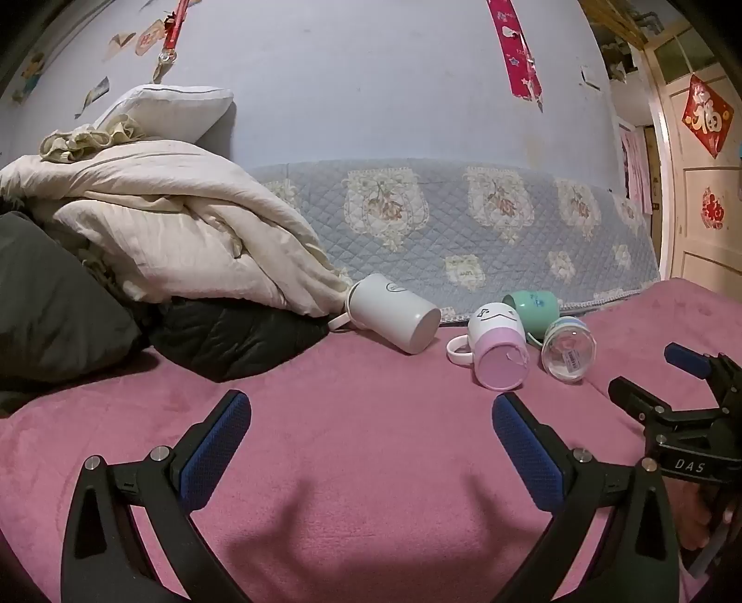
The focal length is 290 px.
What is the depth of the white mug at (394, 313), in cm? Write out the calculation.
Actual span ≈ 13.8 cm
Opposite edges: (346, 299), (438, 326)
Span in pixels = √((438 - 346)² + (326 - 299)²) = 96 px
Depth = focal length × actual span / span in pixels = 290 × 13.8 / 96 = 41.7 cm
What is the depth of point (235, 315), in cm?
31.7
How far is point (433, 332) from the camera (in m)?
0.391
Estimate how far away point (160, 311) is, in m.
0.295
